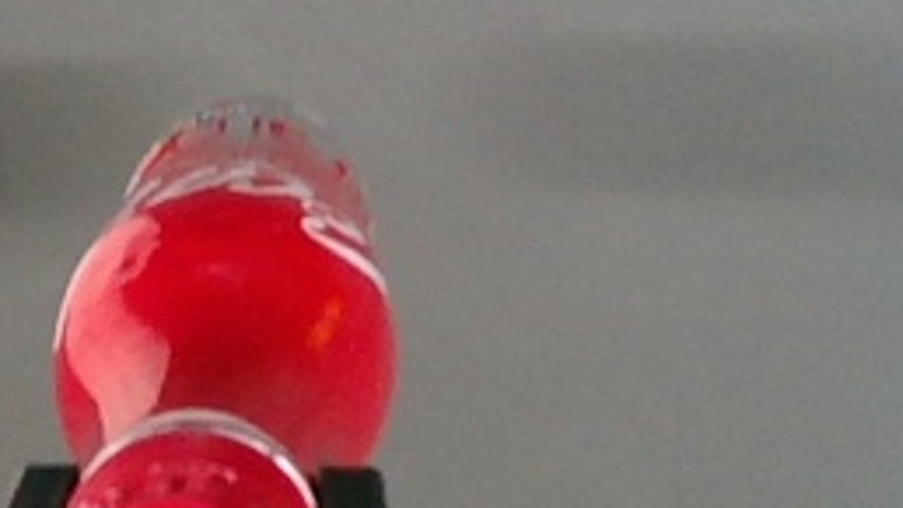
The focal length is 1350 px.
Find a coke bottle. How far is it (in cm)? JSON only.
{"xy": [222, 341], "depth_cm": 17.4}
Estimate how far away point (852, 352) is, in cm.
50.2
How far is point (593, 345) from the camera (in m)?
0.501
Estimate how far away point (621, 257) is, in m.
0.490
